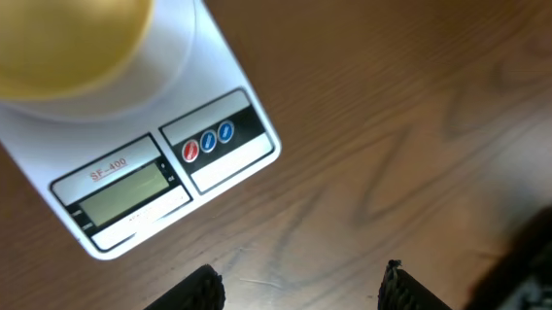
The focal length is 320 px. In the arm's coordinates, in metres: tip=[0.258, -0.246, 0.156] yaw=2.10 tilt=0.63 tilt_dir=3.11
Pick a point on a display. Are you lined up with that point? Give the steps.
Display: at (145, 183)
Spot straight below the gripper: (227, 230)
Offset right in the picture ≈ -0.059 m
Offset up in the picture ≈ 0.034 m
Picture right, in the arm's axes = (cos(yaw), sin(yaw)) = (cos(2.10), sin(2.10)) = (-0.505, 0.863)
Picture up, in the arm's axes = (-sin(yaw), cos(yaw)) = (-0.863, -0.505)
Move = offset right × picture right + offset up × picture up = -0.059 × (-0.505, 0.863) + 0.034 × (-0.863, -0.505) = (0.000, -0.068) m
Target = tip + move = (0.258, -0.246) + (0.000, -0.068) = (0.258, -0.314) m
Distance to move = √(0.000² + (-0.068)²) = 0.068 m
Lined up (within 0.02 m)? 0.068 ≥ 0.02, so no
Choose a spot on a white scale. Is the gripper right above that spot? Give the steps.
White scale: at (130, 152)
Spot straight below the gripper: (227, 230)
Offset right in the picture ≈ -0.068 m
Offset up in the picture ≈ 0.055 m
Picture right, in the arm's axes = (cos(yaw), sin(yaw)) = (cos(2.10), sin(2.10)) = (-0.505, 0.863)
Picture up, in the arm's axes = (-sin(yaw), cos(yaw)) = (-0.863, -0.505)
Move = offset right × picture right + offset up × picture up = -0.068 × (-0.505, 0.863) + 0.055 × (-0.863, -0.505) = (-0.013, -0.086) m
Target = tip + move = (0.258, -0.246) + (-0.013, -0.086) = (0.245, -0.332) m
Distance to move = √((-0.013)² + (-0.086)²) = 0.087 m
Lined up (within 0.02 m)? 0.087 ≥ 0.02, so no
